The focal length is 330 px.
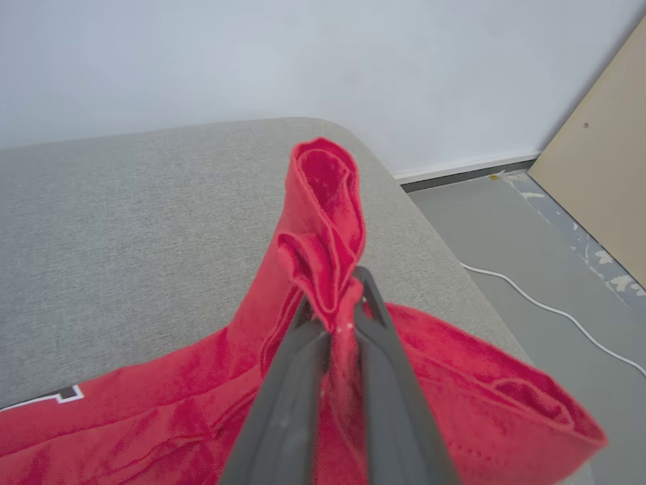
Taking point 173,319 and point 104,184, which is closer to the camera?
point 173,319

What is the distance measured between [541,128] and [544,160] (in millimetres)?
122

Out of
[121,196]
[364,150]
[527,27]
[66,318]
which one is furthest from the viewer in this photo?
[527,27]

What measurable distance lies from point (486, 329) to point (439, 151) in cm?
61.7

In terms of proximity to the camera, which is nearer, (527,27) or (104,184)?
(104,184)

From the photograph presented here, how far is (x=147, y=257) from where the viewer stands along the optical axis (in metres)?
0.253

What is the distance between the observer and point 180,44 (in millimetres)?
454

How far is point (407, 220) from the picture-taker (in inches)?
13.55

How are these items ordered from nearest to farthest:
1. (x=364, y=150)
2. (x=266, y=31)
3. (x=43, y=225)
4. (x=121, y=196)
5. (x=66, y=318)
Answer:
1. (x=66, y=318)
2. (x=43, y=225)
3. (x=121, y=196)
4. (x=364, y=150)
5. (x=266, y=31)

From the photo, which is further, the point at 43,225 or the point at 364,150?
the point at 364,150

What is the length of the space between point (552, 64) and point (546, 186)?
15.15 inches

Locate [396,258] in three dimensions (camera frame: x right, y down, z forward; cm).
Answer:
(6.7, 1.4, 29.7)

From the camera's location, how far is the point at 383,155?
0.733 meters

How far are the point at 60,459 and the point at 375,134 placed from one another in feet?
2.168

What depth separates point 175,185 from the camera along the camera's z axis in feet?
1.022

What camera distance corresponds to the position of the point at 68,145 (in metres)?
0.347

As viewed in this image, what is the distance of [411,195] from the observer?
89.4cm

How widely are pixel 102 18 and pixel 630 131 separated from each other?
106.4cm

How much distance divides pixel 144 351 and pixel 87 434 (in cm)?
5.3

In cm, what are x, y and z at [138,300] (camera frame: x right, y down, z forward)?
(-12.3, 3.9, 23.0)

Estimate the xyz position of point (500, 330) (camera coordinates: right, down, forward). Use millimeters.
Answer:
(159, 78, 275)

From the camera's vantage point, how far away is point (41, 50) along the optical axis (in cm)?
40.4

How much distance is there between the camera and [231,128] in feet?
1.333
